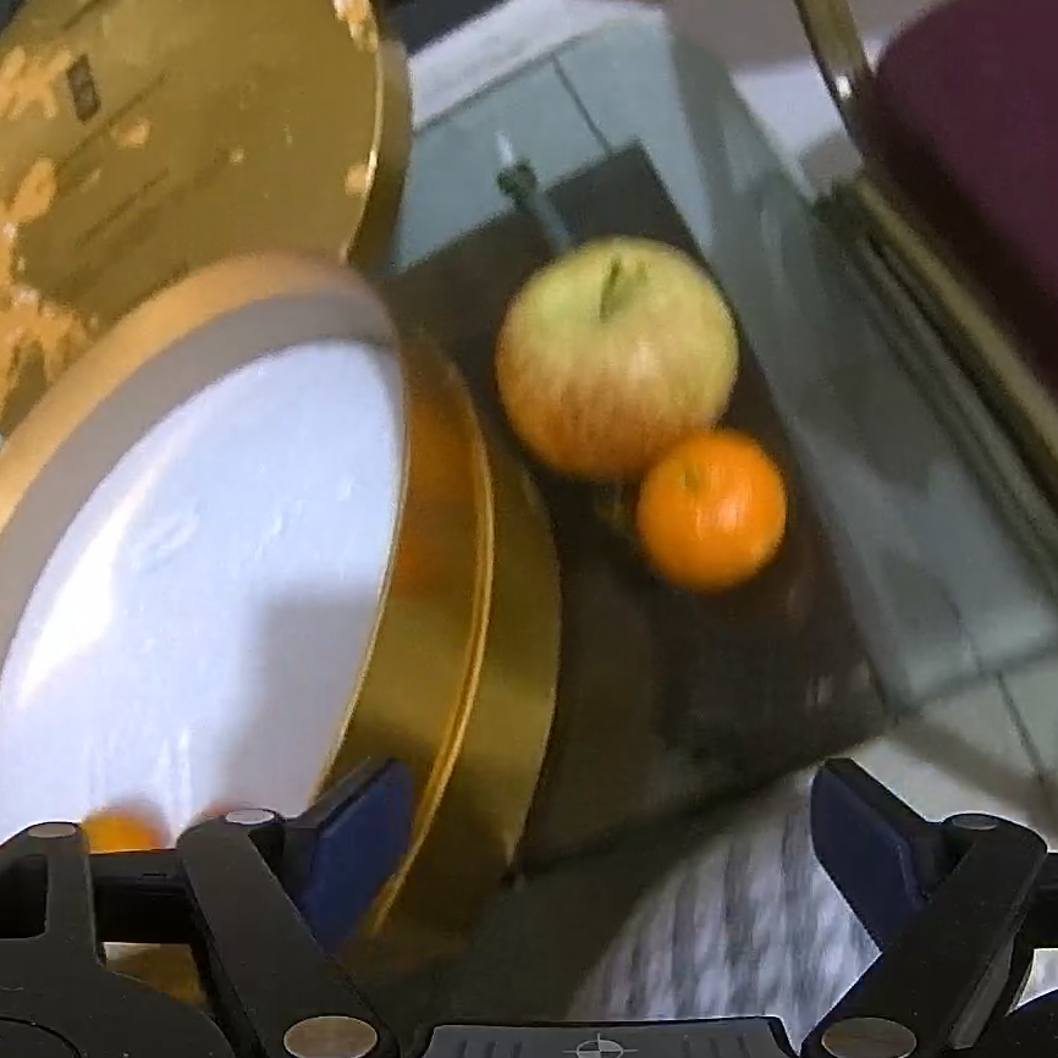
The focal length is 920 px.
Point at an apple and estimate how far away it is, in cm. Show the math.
Pixel: (621, 347)
Endpoints: (512, 425), (716, 287)
Apparent span = √((716 - 512)² + (425 - 287)²) = 246 px
True span ≈ 7.9 cm
Depth = focal length × true span / apparent span = 920 × 7.9 / 246 = 29.5 cm
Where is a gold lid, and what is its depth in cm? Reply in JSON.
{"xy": [199, 93], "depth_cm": 41.3}
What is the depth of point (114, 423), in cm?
41.3
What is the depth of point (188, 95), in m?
0.414
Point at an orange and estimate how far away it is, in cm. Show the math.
Pixel: (715, 496)
Endpoints: (687, 439), (736, 585)
Apparent span = √((736 - 687)² + (585 - 439)²) = 154 px
True span ≈ 4.7 cm
Depth = focal length × true span / apparent span = 920 × 4.7 / 154 = 28.1 cm
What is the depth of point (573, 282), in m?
0.284
